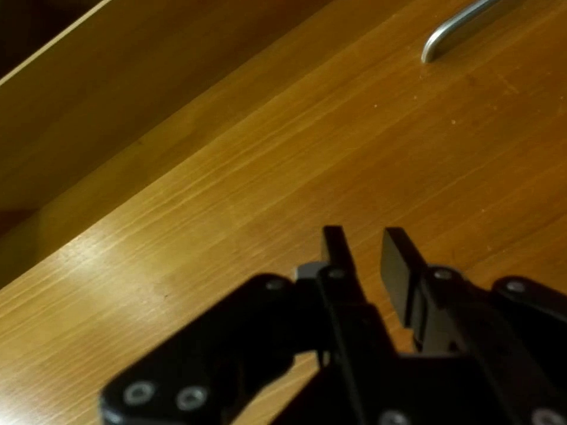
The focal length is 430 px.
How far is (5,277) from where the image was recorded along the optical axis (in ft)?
2.246

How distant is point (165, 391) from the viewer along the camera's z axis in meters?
0.083

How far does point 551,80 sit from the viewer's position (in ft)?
0.993

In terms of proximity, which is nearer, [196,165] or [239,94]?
[196,165]

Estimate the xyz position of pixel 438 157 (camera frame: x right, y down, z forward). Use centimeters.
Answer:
(11.3, -4.0, 31.6)

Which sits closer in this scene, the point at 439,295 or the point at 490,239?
the point at 439,295

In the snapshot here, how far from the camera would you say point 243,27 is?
637mm

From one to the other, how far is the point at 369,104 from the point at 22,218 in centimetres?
63.8

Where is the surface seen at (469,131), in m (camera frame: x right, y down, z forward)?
(0.135, -0.059, 0.314)

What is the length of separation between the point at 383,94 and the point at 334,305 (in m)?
0.264

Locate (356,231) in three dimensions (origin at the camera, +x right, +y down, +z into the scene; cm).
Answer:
(5.4, 1.4, 31.9)

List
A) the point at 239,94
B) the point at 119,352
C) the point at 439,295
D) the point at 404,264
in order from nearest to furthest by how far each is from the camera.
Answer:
1. the point at 439,295
2. the point at 404,264
3. the point at 119,352
4. the point at 239,94

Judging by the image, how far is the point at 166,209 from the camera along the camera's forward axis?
0.357 meters

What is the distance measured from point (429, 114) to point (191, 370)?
288 mm

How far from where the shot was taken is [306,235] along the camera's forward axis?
12.82 inches

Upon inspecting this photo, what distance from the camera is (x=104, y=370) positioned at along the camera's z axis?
335 mm

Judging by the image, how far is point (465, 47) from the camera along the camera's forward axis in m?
0.324

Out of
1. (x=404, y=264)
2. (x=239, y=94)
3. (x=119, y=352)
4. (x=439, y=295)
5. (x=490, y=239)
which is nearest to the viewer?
(x=439, y=295)

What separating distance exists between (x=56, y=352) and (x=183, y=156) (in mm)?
336

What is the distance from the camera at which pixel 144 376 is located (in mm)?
86

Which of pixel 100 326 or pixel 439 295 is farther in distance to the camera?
pixel 100 326

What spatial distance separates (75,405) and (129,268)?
4.33 inches

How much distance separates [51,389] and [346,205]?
27.3 centimetres
